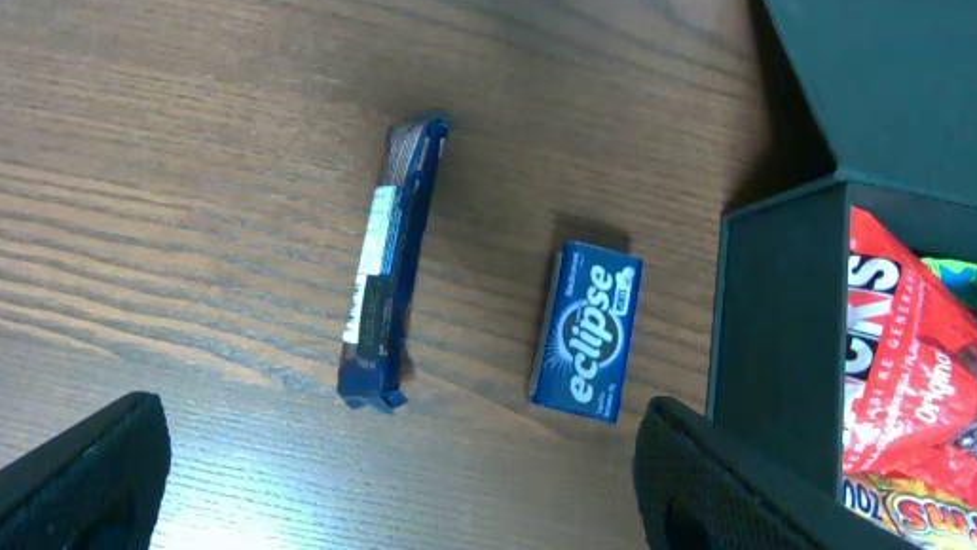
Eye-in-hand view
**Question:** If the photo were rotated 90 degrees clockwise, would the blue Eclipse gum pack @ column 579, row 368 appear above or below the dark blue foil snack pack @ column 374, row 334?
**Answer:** below

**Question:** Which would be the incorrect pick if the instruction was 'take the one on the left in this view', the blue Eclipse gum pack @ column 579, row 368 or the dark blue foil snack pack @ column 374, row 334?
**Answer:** the blue Eclipse gum pack

